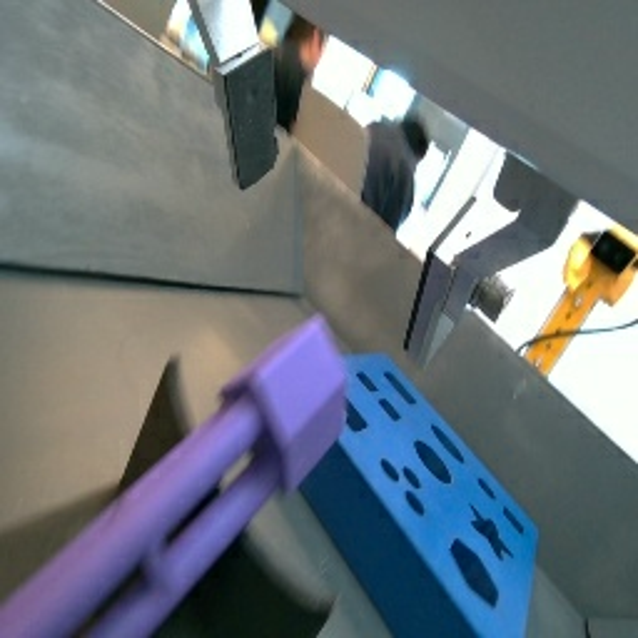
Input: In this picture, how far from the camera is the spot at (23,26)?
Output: 12.4 inches
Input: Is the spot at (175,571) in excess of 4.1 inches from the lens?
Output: yep
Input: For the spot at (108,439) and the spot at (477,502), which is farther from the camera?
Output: the spot at (477,502)
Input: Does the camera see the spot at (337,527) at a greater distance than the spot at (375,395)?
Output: nope
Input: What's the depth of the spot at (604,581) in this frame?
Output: 17.9 inches
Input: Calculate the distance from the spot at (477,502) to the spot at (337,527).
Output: 6.3 inches
